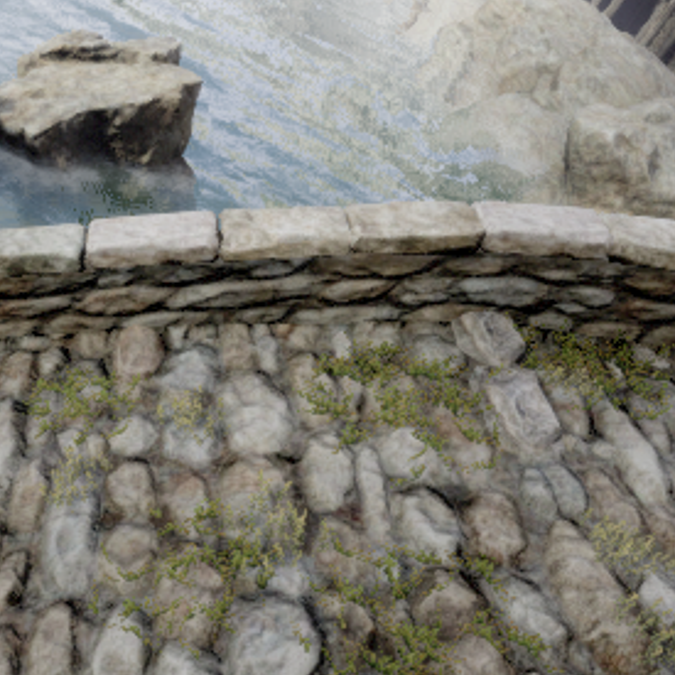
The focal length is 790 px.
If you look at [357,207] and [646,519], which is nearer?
[646,519]

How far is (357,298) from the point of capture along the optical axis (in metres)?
4.79

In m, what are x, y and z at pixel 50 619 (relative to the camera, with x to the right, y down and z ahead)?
(-1.23, 1.22, 3.12)

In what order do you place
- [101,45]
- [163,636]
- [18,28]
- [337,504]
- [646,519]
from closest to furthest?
[163,636]
[337,504]
[646,519]
[101,45]
[18,28]

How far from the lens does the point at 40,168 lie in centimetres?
1057

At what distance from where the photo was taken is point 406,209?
15.5 ft

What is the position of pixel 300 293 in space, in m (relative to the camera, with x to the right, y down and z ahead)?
(-0.24, -0.24, 4.70)

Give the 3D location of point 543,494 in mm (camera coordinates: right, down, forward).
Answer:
(957, 782, 4041)

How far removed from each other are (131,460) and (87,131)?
27.3 ft

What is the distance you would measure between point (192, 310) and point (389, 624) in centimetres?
219

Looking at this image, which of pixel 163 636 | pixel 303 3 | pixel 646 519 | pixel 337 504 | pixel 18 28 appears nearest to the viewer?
pixel 163 636

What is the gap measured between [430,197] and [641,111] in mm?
5151

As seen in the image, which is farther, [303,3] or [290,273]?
[303,3]

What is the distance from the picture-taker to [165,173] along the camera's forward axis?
12147mm

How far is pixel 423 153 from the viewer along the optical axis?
24870 mm

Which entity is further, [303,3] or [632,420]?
[303,3]

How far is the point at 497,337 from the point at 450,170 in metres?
20.2

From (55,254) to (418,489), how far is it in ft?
7.64

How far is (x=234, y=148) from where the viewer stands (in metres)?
18.0

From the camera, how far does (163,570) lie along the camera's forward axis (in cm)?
332

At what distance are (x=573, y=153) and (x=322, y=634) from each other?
1863 centimetres

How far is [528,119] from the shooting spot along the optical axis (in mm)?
25123

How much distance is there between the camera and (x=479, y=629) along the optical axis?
3.38 m
